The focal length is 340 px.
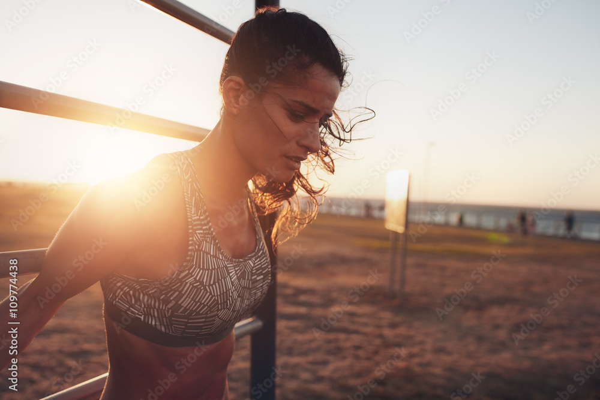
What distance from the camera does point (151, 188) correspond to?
0.88m

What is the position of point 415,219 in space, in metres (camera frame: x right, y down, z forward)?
(13.49, 2.24, 40.00)

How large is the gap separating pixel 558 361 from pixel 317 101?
5.15 meters

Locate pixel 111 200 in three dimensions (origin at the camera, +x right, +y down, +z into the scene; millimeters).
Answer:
(-432, 0, 786)

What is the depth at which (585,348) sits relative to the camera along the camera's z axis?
15.6 feet

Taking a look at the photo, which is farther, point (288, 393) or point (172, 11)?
point (288, 393)

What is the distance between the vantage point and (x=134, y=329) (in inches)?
36.2

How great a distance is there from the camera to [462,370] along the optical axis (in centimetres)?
406

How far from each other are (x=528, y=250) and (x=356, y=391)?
46.6 ft

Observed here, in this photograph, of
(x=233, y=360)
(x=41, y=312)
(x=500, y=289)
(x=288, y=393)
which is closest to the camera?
(x=41, y=312)

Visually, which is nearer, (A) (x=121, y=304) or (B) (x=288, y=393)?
(A) (x=121, y=304)

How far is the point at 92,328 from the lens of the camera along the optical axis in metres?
4.74

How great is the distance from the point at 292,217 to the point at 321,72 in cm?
77

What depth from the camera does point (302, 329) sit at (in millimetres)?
5000

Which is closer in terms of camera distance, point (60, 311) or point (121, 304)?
point (121, 304)

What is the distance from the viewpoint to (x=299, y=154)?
112 cm

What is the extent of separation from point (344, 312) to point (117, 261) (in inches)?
215

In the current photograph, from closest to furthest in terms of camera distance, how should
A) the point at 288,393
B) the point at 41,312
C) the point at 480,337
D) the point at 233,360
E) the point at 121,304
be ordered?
the point at 41,312 < the point at 121,304 < the point at 288,393 < the point at 233,360 < the point at 480,337

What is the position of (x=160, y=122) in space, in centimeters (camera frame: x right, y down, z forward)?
(-40, -22, 99)

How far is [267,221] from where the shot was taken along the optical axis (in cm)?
148

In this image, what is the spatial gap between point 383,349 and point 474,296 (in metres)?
3.54

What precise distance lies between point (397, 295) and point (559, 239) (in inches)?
746

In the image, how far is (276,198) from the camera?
1543mm
